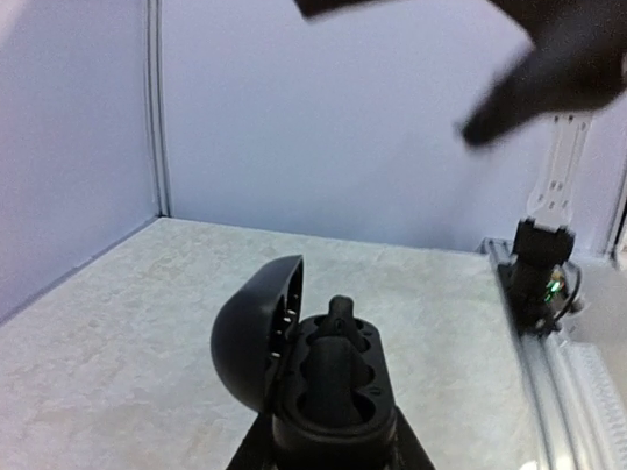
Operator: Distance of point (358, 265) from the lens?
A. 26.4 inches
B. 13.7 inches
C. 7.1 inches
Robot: A
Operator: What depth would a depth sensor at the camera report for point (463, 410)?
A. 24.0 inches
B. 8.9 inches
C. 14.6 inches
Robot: C
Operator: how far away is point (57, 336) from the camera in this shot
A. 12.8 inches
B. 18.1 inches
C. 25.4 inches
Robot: B
